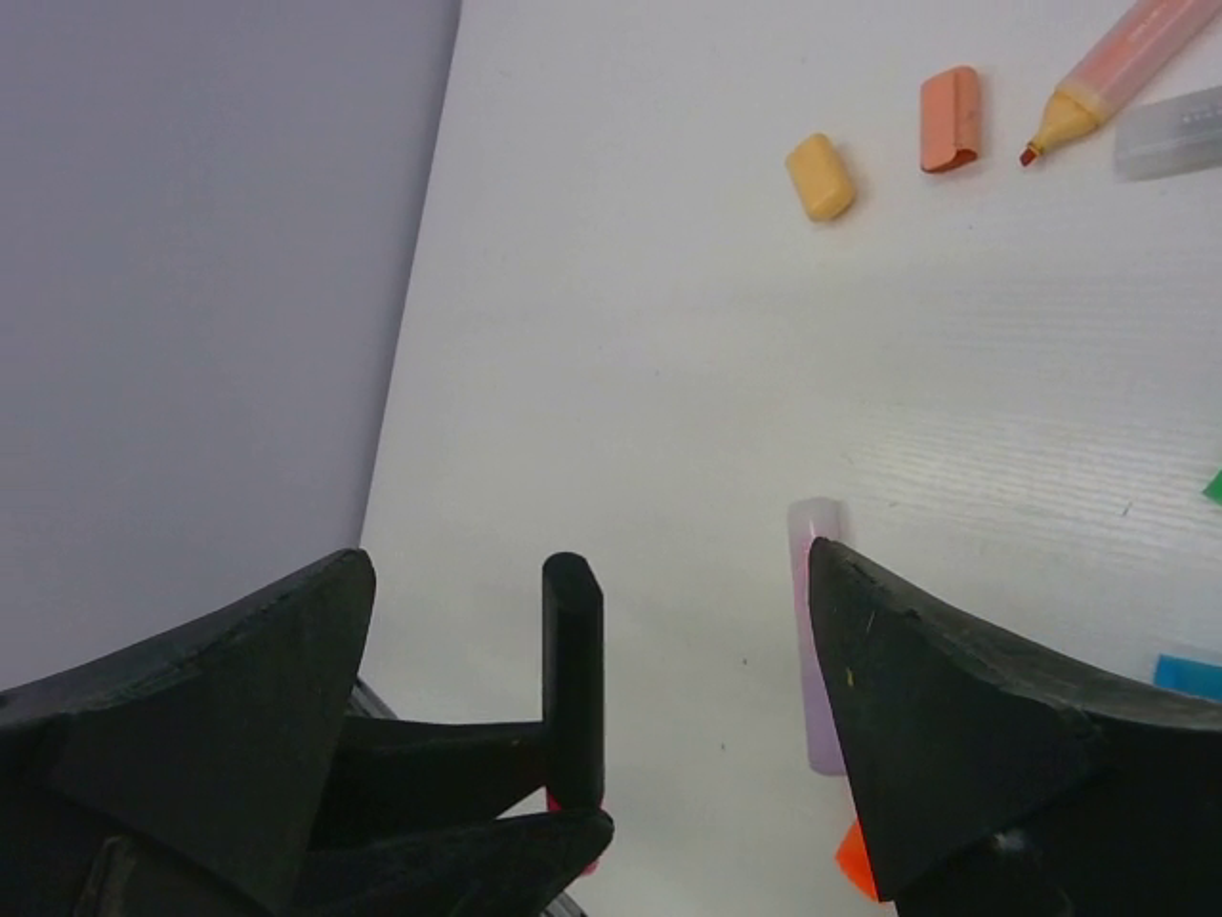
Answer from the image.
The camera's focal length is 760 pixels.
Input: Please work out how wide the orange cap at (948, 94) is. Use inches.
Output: 0.9 in
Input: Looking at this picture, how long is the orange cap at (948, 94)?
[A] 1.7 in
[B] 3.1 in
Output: A
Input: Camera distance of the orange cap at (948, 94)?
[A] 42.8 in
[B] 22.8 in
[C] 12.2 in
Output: C
